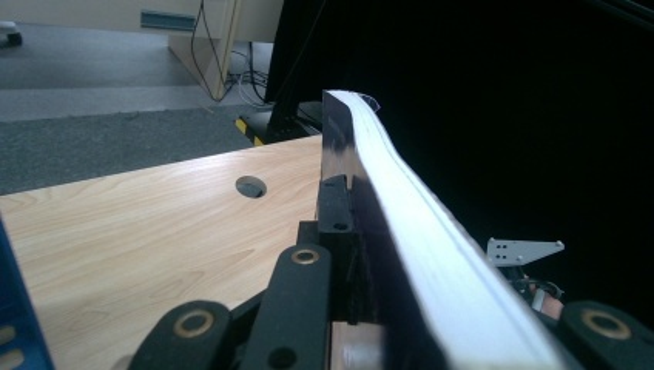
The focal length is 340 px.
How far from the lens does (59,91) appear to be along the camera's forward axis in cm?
138.3

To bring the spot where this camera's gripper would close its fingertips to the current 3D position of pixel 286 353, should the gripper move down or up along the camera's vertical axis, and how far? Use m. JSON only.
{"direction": "down", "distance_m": 0.019}

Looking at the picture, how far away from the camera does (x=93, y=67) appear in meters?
1.582

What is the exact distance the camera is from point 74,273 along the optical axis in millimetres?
341

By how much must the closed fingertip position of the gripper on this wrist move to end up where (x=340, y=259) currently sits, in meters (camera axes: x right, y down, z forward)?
(-0.006, 0.011, -0.029)

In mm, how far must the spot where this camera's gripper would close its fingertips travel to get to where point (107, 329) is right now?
327

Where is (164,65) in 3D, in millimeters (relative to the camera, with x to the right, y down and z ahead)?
(-893, -654, 1816)

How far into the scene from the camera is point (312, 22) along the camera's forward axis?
142.1 cm

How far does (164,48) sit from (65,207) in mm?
1871

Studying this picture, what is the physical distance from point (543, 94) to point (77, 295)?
1.179 meters

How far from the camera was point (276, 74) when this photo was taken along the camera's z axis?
1.560 m

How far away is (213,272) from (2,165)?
111.5cm

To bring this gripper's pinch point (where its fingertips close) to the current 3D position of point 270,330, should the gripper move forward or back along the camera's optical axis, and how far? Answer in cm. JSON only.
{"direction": "back", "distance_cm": 5.8}

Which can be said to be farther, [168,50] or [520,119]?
[168,50]

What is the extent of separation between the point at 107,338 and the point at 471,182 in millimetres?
1176

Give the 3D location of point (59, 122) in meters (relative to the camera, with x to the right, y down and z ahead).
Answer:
(-1.025, -0.240, 1.267)

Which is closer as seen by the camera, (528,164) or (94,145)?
(528,164)

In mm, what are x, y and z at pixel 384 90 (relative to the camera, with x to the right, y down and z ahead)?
(255, -426, 1497)

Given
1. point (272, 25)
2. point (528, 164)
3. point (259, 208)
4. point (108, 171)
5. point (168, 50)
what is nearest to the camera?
point (259, 208)

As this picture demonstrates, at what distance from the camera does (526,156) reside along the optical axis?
1.056 meters

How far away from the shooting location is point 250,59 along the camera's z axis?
1.828m

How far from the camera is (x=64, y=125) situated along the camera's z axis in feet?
4.136

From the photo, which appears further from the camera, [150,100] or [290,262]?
[150,100]

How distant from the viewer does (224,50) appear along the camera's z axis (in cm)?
161.2

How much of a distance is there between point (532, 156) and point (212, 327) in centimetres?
119.2

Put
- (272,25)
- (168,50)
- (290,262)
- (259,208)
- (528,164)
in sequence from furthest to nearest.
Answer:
(168,50) → (272,25) → (528,164) → (259,208) → (290,262)

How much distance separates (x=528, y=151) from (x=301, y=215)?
87.1 cm
